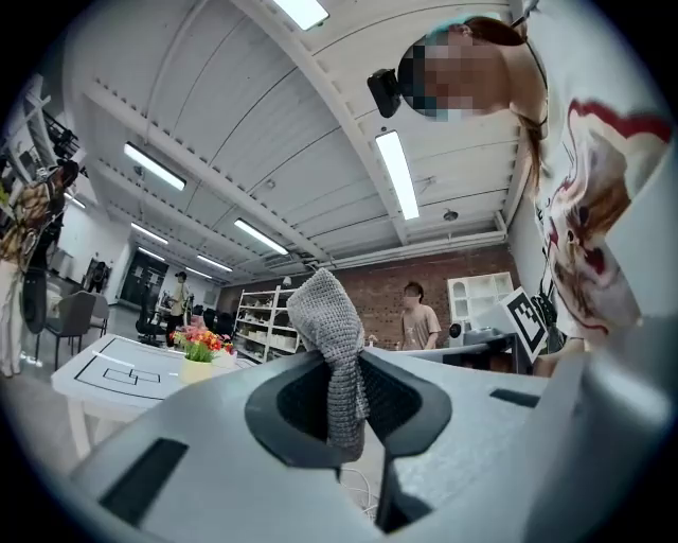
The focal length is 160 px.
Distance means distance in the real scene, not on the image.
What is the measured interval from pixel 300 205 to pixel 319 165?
869 mm

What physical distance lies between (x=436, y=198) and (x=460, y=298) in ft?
5.20

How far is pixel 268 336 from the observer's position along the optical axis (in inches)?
138.15

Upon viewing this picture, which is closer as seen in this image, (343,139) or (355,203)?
(343,139)

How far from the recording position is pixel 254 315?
15.194 feet

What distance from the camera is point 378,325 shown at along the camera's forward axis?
3017 millimetres

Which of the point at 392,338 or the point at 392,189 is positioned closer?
the point at 392,189

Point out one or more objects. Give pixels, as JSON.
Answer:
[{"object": "pot", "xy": [196, 370]}]

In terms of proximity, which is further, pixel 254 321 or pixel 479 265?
pixel 254 321

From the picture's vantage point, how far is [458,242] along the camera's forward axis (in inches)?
96.20

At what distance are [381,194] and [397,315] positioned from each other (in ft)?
7.05

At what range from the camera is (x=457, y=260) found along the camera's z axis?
2669 millimetres

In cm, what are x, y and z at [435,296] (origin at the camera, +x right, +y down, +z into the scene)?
(171.4, 49.0, 266.2)

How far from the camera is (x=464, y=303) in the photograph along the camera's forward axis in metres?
2.12

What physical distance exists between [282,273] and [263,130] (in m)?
4.09

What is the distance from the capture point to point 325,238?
11.450ft

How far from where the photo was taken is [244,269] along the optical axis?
18.410 feet

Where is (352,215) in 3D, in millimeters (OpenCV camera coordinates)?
(186, -950, 2750)
